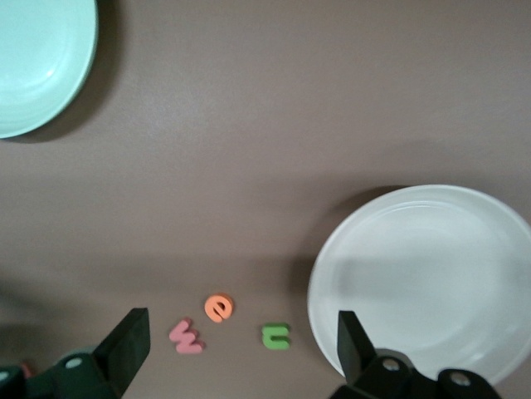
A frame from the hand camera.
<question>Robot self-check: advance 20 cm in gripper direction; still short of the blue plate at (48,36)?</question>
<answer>No.</answer>
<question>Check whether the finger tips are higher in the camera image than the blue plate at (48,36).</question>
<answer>No.</answer>
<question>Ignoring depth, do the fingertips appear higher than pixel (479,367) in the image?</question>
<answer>Yes.</answer>
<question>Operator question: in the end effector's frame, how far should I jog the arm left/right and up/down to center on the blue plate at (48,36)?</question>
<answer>Left: 17.4 cm / up: 18.5 cm.</answer>
